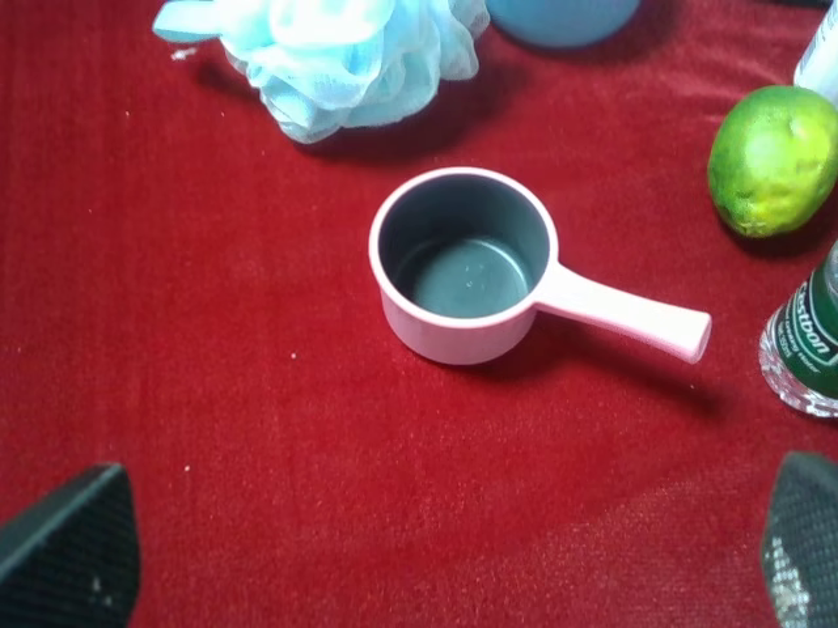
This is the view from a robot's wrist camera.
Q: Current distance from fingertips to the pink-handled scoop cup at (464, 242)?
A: 0.313 m
